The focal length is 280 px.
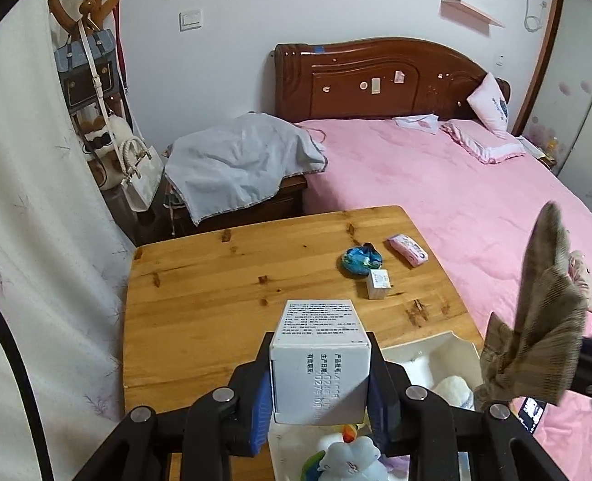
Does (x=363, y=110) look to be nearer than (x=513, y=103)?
Yes

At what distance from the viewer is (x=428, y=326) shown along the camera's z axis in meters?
0.438

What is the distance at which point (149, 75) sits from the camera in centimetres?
86.1

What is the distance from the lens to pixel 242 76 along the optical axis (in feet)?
3.402

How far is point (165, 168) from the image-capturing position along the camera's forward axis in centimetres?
86.1

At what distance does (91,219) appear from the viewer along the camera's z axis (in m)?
0.534

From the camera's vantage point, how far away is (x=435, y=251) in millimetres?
712

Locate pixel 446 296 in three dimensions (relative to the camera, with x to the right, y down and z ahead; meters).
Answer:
(0.291, 0.105, 0.479)

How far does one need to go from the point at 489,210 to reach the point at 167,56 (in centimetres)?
137.5

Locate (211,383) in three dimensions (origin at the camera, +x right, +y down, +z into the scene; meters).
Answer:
(-0.133, 0.213, 0.373)

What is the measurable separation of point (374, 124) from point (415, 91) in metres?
0.342

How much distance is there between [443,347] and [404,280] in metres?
0.161

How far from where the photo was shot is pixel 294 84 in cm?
104.9

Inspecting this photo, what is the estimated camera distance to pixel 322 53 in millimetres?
985

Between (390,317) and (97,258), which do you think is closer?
(390,317)

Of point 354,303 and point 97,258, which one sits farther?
point 97,258

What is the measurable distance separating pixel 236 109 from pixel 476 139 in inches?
48.03
